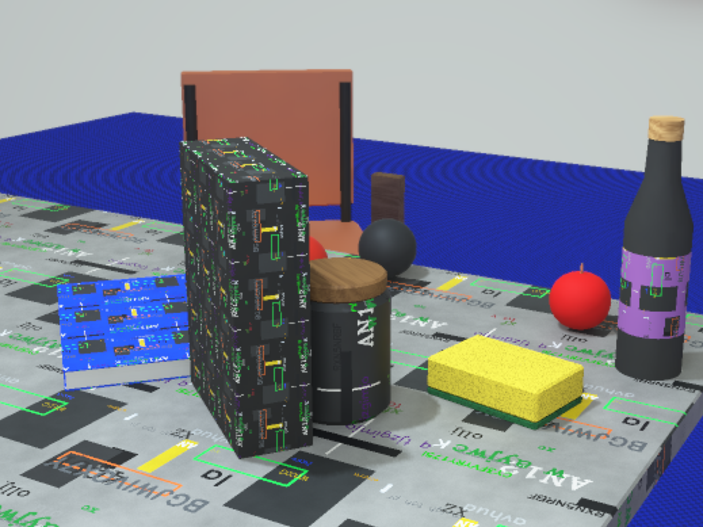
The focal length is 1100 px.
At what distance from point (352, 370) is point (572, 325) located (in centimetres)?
30.0

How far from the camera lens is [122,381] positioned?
0.979 meters

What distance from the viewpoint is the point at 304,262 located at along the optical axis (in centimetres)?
81.5

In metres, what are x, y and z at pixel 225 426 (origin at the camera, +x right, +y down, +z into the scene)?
(-0.098, 0.127, 0.871)

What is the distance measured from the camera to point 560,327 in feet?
3.619

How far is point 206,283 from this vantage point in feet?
2.884

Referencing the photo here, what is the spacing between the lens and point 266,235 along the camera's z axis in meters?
0.798

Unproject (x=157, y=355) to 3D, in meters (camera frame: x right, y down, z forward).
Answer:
(-0.171, 0.082, 0.993)

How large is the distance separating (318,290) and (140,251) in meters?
0.557

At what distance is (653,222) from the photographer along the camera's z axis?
0.934 meters

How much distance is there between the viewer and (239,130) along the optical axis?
9.031ft

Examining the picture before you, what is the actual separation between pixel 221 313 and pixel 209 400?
4.25 inches

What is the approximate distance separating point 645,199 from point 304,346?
0.330 meters

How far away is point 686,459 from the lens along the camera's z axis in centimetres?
255.9

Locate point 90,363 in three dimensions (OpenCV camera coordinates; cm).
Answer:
(-22.6, 8.7, 97.7)

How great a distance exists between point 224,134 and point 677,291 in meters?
1.928

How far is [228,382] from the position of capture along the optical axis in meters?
0.846
